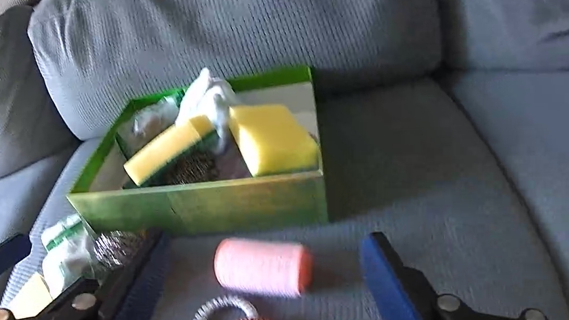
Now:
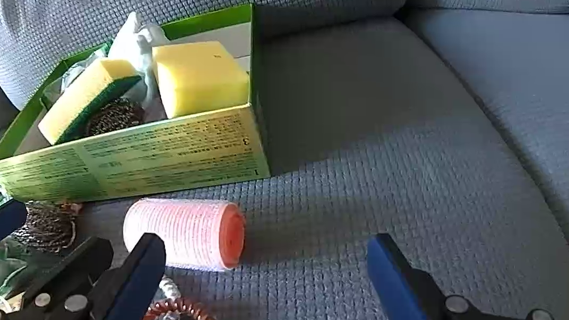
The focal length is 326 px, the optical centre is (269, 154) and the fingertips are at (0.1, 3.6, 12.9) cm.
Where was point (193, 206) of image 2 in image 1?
[271, 247]
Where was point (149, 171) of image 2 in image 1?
[230, 215]
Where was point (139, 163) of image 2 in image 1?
[223, 209]
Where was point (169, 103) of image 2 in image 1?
[252, 164]
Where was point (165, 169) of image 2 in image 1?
[244, 214]
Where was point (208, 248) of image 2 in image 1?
[282, 280]
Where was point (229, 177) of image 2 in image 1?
[297, 222]
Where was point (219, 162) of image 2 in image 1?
[290, 211]
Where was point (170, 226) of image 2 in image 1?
[252, 262]
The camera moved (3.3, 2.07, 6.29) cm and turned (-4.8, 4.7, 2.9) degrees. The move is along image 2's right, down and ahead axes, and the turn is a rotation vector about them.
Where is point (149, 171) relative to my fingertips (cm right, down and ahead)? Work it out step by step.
Same point in image 1: (230, 215)
Lens distortion: too large to triangulate
Depth ≈ 23.3 cm
Right of the camera ≈ -9.0 cm
Down from the camera ≈ 1.3 cm
Offset = (right, down, depth) - fingertips = (-9.0, 1.3, 23.3) - (0.1, 3.6, 12.9) = (-9.1, -2.3, 10.4) cm
Between the fingers? no
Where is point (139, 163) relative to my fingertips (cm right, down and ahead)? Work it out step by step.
Same point in image 1: (223, 209)
Lens distortion: too large to triangulate
Depth ≈ 22.6 cm
Right of the camera ≈ -9.5 cm
Down from the camera ≈ 0.7 cm
Offset = (right, down, depth) - fingertips = (-9.5, 0.7, 22.6) - (0.1, 3.6, 12.9) = (-9.6, -2.9, 9.7) cm
Between the fingers? no
